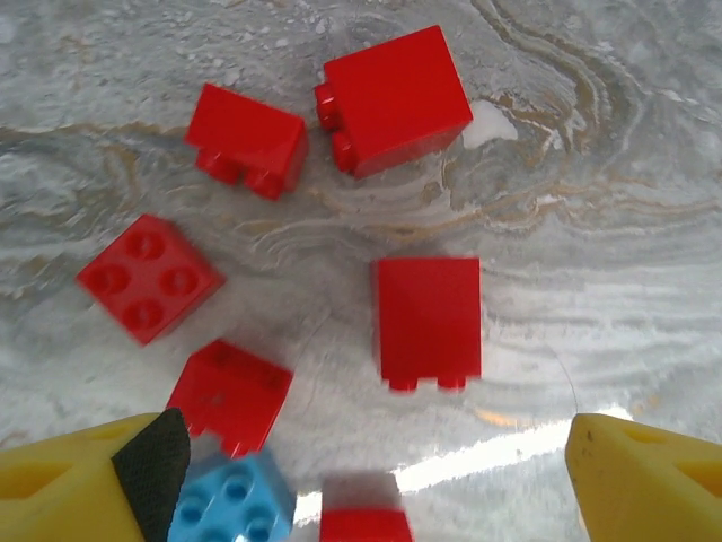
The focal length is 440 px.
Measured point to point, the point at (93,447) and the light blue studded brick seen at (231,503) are 3.3 inches apart.
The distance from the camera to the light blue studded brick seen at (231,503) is 5.6 inches.
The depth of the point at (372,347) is 6.6 inches.
